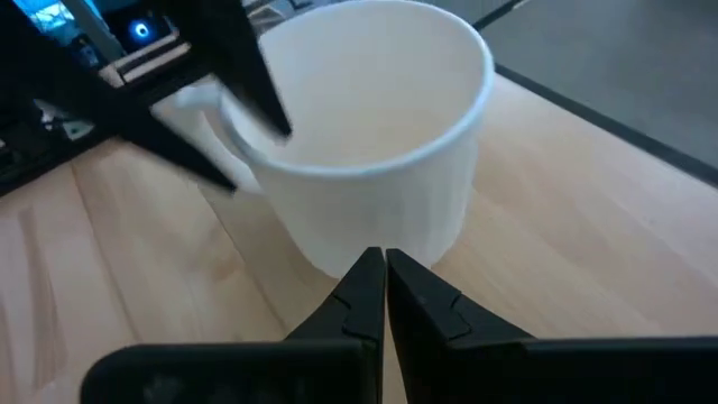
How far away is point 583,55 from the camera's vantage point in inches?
66.84

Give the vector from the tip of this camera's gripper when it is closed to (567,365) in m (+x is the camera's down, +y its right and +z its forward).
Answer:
(-0.002, 0.010, -0.073)

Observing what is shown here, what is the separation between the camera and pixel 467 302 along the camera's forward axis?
0.239 ft

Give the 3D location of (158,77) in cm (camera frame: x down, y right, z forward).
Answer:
(-18.2, -29.2, 53.3)

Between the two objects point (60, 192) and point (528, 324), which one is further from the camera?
point (60, 192)

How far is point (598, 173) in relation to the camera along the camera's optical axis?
14.03 inches

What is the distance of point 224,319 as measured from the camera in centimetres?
32.4

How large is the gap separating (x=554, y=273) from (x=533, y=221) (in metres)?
0.052

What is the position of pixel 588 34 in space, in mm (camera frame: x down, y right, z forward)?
(-825, 1135, 1778)

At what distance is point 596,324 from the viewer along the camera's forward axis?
0.281 m

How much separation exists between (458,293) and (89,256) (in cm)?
43.3

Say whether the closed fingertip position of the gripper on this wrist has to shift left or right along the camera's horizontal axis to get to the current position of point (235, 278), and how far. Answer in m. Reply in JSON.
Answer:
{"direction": "left", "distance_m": 0.127}

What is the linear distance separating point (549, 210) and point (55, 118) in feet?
1.942

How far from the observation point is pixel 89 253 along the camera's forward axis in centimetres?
38.5

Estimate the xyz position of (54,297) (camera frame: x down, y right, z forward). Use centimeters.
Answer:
(9.5, -30.1, 35.9)

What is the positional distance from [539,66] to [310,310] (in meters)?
1.790

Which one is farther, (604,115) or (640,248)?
(604,115)

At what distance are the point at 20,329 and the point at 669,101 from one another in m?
2.030

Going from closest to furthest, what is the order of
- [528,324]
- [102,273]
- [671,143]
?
[528,324] < [102,273] < [671,143]

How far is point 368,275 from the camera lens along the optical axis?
0.084 meters

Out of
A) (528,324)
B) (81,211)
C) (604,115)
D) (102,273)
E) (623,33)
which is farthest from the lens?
(623,33)

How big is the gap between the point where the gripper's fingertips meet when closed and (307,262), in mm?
248

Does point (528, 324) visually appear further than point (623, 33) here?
No

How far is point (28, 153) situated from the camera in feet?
1.497

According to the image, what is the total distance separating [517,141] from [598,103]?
1.450 m

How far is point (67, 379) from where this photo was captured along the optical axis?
1.019ft

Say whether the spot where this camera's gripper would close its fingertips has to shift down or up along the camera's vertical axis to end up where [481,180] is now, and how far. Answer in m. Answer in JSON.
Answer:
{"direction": "up", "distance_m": 0.041}
